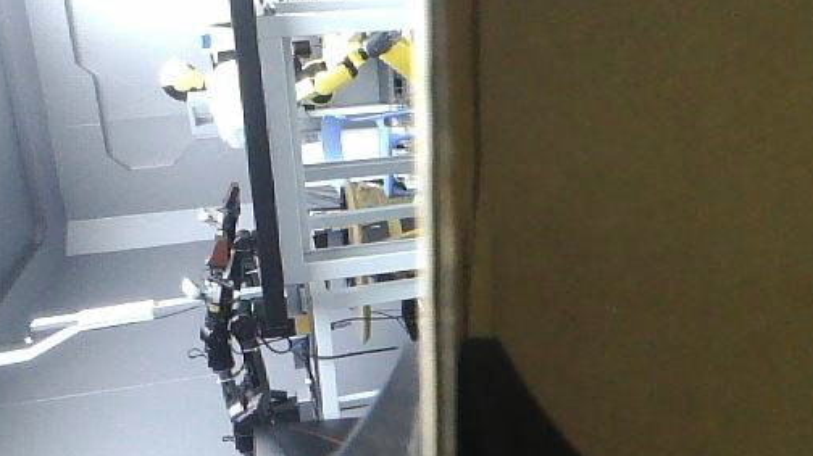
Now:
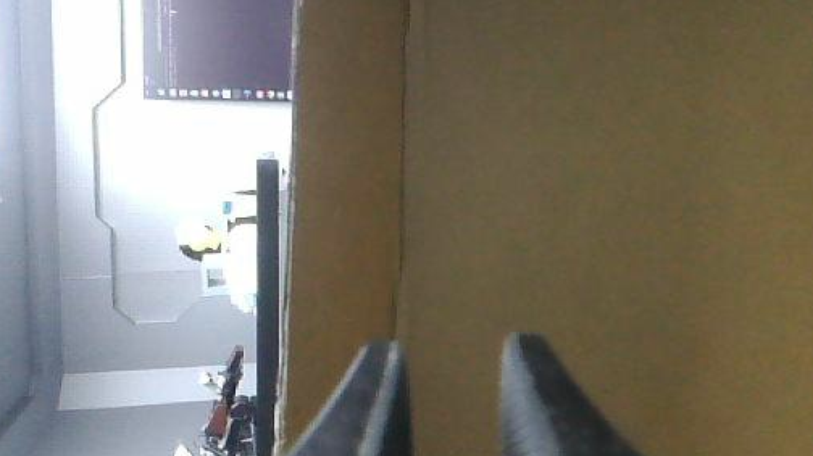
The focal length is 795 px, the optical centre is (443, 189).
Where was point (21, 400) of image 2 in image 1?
[28, 248]
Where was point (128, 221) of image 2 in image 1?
[110, 67]
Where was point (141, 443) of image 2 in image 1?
[148, 280]
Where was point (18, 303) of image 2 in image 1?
[9, 155]
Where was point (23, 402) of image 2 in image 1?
[30, 250]
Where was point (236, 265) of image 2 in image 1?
[221, 101]
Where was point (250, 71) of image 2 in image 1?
out of view
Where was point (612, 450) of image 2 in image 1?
on the gripper
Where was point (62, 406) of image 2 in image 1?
[69, 252]
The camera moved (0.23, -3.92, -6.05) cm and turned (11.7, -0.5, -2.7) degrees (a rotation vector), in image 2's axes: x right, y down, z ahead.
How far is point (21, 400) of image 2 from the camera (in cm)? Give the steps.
Same point in image 1: (28, 248)
Lens distortion: small
Corrected for the turn = (28, 248) rotated by (-11.7, 0.5, 2.7) degrees = (16, 395)
Parallax in x = 16 − 21 = -5 px, too small to triangulate
Estimated depth ≈ 518.3 cm
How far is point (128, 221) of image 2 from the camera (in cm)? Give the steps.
Same point in image 1: (110, 67)
Lens distortion: small
Corrected for the turn = (110, 67) rotated by (-11.7, 0.5, 2.7) degrees = (124, 215)
Parallax in y = 215 − 221 = -6 px, too small to triangulate
Estimated depth ≈ 531.9 cm
